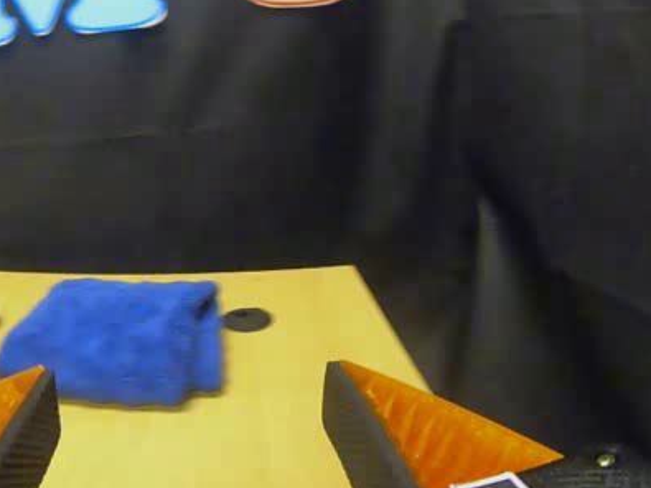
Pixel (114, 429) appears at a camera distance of 13 in.
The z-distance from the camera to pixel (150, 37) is 24 in.
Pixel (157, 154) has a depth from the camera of 26 in.
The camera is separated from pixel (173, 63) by 25 in.
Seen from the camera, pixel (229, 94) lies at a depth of 26 in.
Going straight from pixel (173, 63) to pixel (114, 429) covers 20 in.
